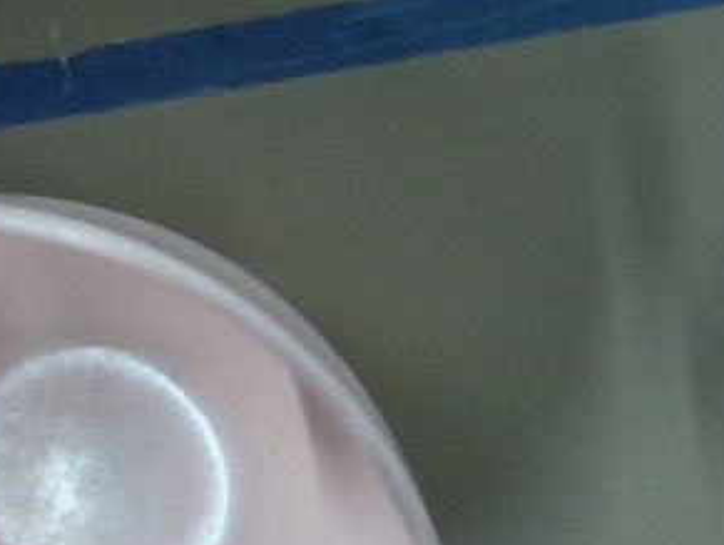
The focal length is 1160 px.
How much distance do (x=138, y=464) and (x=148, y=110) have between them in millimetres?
59

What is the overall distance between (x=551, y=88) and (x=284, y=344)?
5.8cm

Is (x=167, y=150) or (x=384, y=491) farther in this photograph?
(x=167, y=150)

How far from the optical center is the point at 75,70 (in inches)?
6.98

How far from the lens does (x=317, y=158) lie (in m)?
0.180

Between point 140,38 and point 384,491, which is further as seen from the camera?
point 140,38

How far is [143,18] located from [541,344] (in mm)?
81

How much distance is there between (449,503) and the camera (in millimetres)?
195

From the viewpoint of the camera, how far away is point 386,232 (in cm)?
18.3

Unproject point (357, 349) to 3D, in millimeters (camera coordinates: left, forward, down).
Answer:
(1, 188, 12)

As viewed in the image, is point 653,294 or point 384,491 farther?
point 653,294

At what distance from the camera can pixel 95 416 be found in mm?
191

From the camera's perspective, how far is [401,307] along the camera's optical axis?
0.186 m

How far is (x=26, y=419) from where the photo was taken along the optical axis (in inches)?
7.55

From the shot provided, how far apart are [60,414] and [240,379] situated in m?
0.032

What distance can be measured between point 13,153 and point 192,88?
31 millimetres

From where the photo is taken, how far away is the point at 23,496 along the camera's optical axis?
0.643ft

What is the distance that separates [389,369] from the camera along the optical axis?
18.9cm

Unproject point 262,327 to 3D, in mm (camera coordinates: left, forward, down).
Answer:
(13, 154, 7)

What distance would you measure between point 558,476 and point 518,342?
0.024 m

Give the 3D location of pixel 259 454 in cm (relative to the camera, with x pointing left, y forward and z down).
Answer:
(1.7, 18.9, 2.9)
